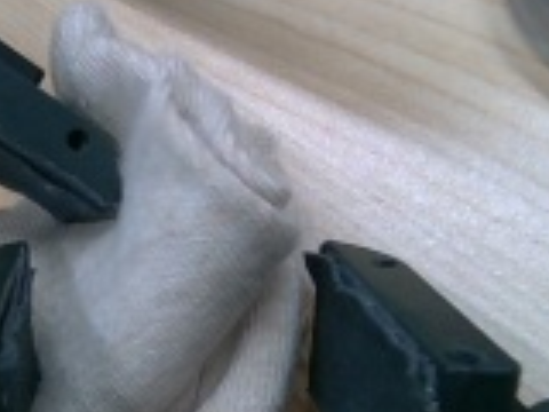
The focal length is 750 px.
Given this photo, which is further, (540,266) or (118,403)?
(540,266)

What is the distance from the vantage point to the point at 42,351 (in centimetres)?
8.3

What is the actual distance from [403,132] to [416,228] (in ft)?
0.06

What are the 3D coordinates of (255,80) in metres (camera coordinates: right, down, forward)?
(-0.004, -0.023, 0.143)

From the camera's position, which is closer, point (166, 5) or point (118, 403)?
point (118, 403)

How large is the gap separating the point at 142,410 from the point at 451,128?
0.07 metres

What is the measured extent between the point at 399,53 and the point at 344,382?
0.241 feet

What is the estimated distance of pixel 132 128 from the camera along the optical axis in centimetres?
8.9

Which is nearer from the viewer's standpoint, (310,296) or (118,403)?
(118,403)

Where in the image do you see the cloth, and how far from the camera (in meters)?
(159,303), 0.080 meters

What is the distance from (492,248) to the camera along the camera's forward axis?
0.393 feet

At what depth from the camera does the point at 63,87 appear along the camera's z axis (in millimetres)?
97

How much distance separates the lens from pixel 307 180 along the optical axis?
13.1cm

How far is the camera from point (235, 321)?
0.277ft

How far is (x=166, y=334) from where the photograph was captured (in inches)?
3.10

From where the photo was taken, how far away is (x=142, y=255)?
8.1 cm

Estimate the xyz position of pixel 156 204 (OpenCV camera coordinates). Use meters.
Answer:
(-0.013, 0.000, 0.082)
